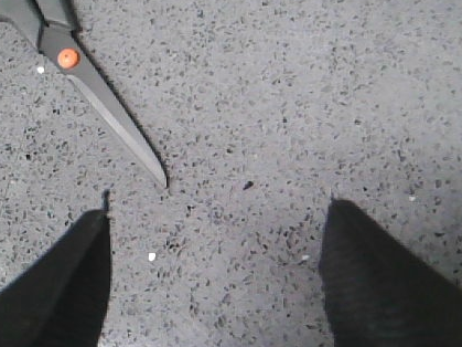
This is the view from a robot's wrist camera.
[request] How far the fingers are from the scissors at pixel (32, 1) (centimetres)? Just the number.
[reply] 20.5
